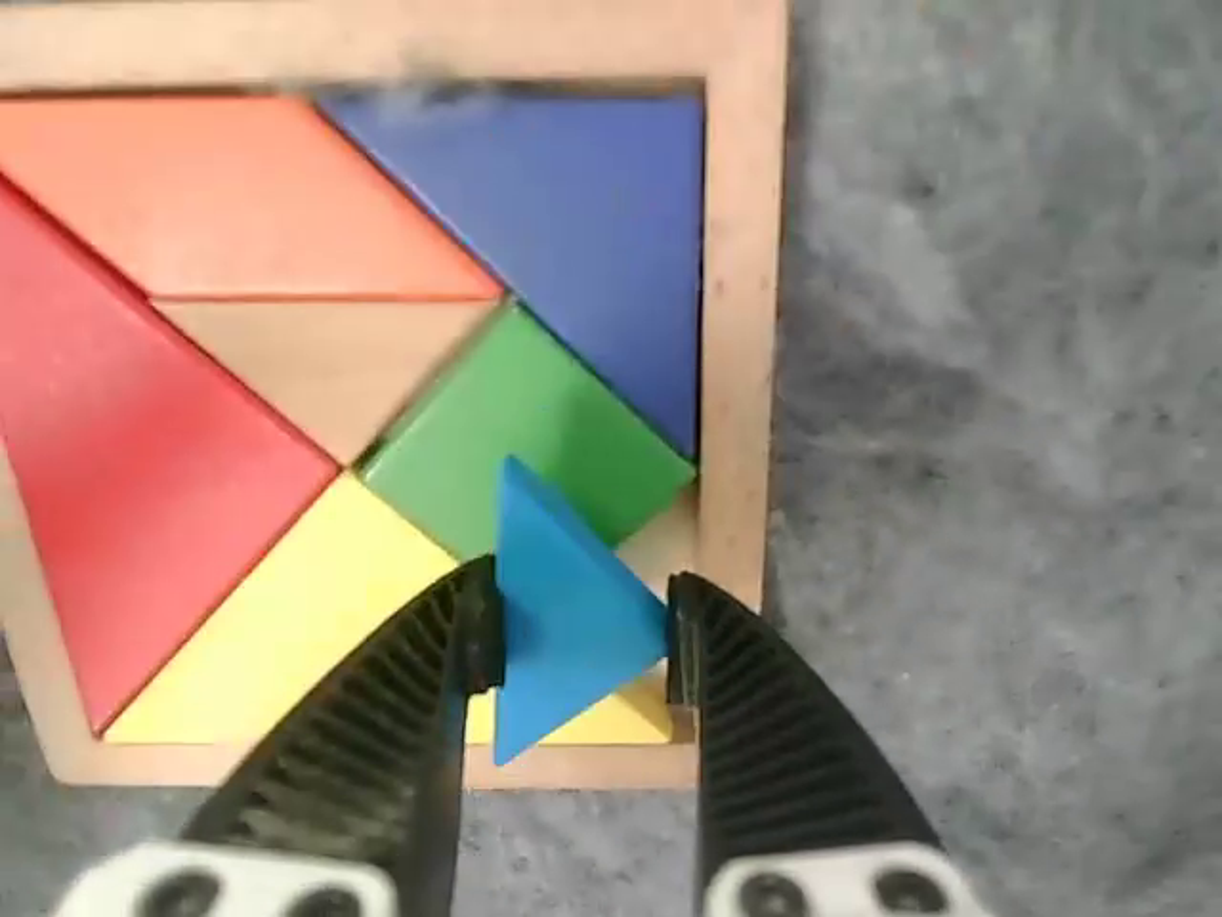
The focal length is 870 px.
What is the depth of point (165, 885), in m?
0.07
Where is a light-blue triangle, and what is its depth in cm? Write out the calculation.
Pixel: (554, 572)
Opposite edges: (504, 611), (662, 612)
Size in pixels = sqrt((662 - 504)^2 + (612 - 611)^2) = 158 px
Physical size: about 2.2 cm
Depth = focal length * physical size / size in pixels = 870 * 2.2 / 158 = 12.1 cm
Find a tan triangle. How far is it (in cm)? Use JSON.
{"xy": [316, 373], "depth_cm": 13.0}
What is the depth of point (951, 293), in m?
0.13
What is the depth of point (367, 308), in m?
0.13
